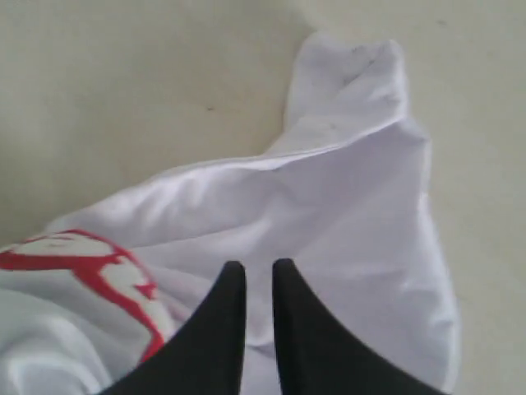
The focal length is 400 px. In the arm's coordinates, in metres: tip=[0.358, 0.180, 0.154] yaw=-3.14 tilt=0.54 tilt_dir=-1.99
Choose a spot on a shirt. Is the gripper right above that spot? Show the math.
Shirt: pixel (329, 197)
Going straight down, the gripper lands at: (206, 261)
Gap right in the picture ≈ 0.086 m
Gap up in the picture ≈ 0.044 m
Picture right, in the arm's axes = (cos(yaw), sin(yaw)) = (cos(-3.14), sin(-3.14)) = (-1.000, -0.002)
Picture up, in the arm's axes = (-sin(yaw), cos(yaw)) = (0.002, -1.000)
Move = gap right × picture right + gap up × picture up = 0.086 × (-1.000, -0.002) + 0.044 × (0.002, -1.000) = (-0.086, -0.044) m
Goal = tip + move = (0.358, 0.180) + (-0.086, -0.044) = (0.272, 0.136) m
Distance to move = √((-0.086)² + (-0.044)²) = 0.097 m
Lined up (within 0.02 m)? 0.097 ≥ 0.02, so no
